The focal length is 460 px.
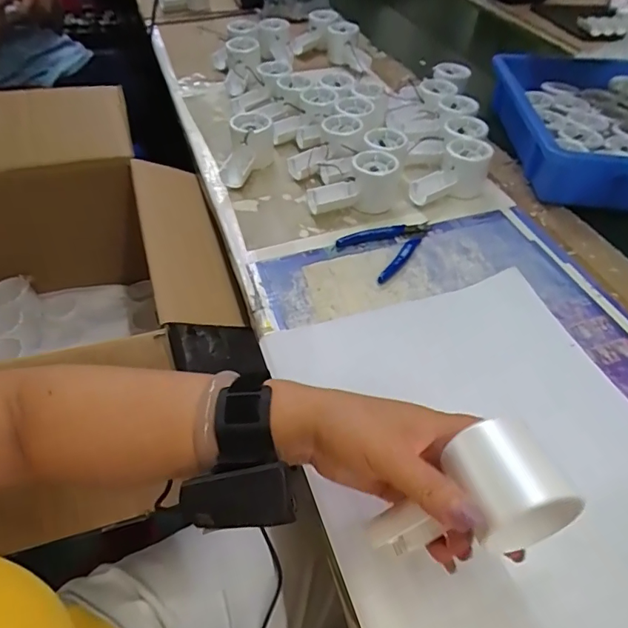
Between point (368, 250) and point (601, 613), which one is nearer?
point (601, 613)

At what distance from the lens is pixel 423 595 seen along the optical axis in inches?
12.26

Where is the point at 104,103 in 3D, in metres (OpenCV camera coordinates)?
(-0.314, -0.317, 0.697)

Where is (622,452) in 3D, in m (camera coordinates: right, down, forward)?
(0.253, 0.114, 0.381)

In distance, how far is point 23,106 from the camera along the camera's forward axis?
66.3 centimetres

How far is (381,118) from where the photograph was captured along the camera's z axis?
711mm

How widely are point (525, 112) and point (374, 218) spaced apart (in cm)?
30.1

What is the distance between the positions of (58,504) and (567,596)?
0.40m

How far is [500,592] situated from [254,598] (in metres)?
0.23

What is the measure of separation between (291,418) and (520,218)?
1.490 ft

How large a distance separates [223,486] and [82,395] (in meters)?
0.11

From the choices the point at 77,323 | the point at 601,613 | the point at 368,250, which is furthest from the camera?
the point at 77,323

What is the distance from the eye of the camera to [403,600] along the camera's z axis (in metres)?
0.31

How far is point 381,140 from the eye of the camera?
2.005 ft

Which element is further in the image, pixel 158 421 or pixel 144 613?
pixel 144 613

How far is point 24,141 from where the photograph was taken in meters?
0.73

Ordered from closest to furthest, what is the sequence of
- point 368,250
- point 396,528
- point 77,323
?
1. point 396,528
2. point 368,250
3. point 77,323

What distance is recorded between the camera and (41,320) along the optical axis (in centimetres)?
68.5

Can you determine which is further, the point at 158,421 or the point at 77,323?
the point at 77,323

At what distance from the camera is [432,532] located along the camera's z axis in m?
0.29

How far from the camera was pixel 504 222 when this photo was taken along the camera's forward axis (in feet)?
1.92

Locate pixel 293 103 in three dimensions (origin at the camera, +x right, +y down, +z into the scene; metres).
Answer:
(-0.032, -0.327, 0.719)

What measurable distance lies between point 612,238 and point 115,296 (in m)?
0.73
